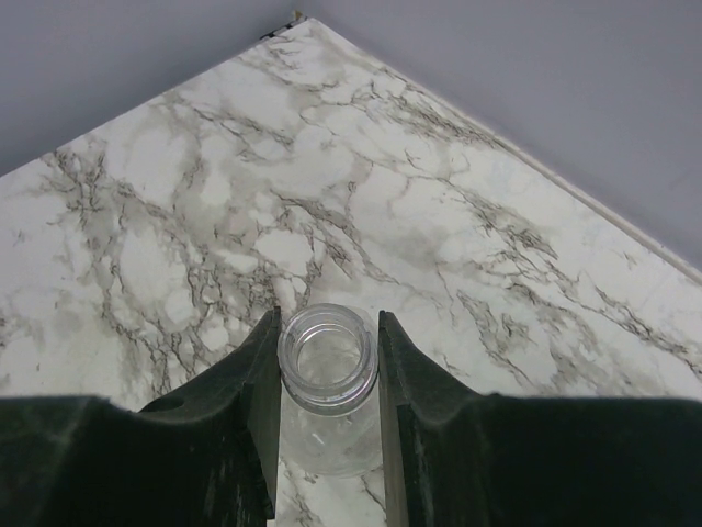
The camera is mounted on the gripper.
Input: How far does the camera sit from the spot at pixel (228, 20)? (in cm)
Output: 54.0
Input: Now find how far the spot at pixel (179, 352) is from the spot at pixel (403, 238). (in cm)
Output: 21.6
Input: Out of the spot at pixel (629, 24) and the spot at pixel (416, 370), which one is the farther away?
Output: spot at pixel (629, 24)
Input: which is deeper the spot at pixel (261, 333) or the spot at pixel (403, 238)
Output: spot at pixel (403, 238)
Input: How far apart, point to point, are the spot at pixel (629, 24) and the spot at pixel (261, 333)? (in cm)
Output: 36.3
